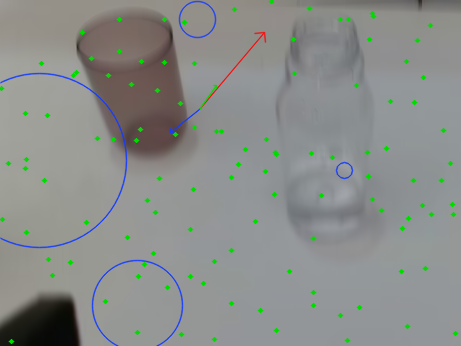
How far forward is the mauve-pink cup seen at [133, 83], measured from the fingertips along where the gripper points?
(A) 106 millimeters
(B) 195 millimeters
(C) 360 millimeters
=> C
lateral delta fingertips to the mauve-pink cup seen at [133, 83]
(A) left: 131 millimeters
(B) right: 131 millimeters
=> A
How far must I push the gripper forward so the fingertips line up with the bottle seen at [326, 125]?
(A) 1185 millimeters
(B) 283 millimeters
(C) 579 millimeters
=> B
